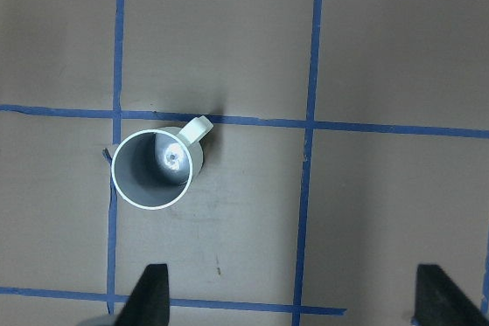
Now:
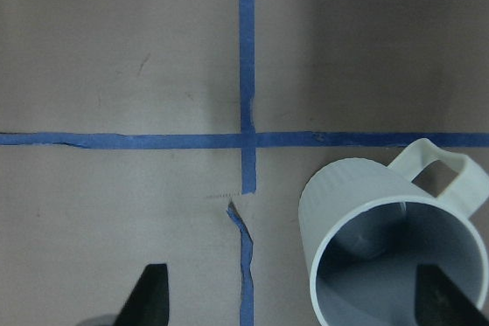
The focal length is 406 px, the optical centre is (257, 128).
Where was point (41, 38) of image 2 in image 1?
[10, 53]
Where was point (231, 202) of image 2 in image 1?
[106, 148]
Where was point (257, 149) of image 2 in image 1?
[121, 119]
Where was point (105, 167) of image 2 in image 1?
[38, 125]
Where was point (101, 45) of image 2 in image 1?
[41, 59]
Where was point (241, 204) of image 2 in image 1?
[111, 149]
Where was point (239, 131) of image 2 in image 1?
[112, 109]
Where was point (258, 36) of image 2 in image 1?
[124, 58]
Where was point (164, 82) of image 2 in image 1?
[73, 80]
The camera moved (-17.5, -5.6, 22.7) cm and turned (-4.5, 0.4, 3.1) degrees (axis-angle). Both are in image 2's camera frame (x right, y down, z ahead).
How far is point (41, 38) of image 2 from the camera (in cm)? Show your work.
In image 1: (10, 53)
Lens distortion: small
With the camera's turn undone = (10, 53) rotated by (4.5, -0.4, -3.1) degrees = (-3, 33)
Shift in x = -3 − 41 = -44 px
Pixels from centre = -3 − 257 = -260 px
Depth = (focal length × move right − pixels from centre × move ahead) / shift = (406 × (-17.5) − (-260) × 22.7) / (-44) = (-7105 − (-5902)) / (-44) = -1203 / (-44) = 27.3 cm
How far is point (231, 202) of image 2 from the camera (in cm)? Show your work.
In image 1: (106, 148)
Lens distortion: small
With the camera's turn undone = (106, 148) rotated by (4.5, -0.4, -3.1) degrees = (103, 124)
Shift in x = 103 − 231 = -128 px
Pixels from centre = 103 − 257 = -154 px
Depth = (focal length × move right − pixels from centre × move ahead) / shift = (406 × (-17.5) − (-154) × 22.7) / (-128) = (-7105 − (-3495.8)) / (-128) = -3609.2 / (-128) = 28.2 cm
